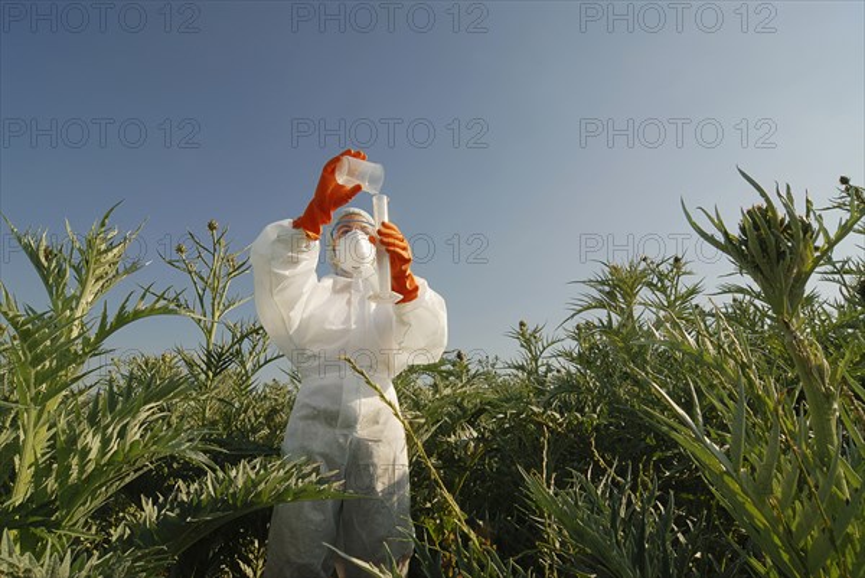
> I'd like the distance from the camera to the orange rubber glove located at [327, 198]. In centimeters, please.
210.4
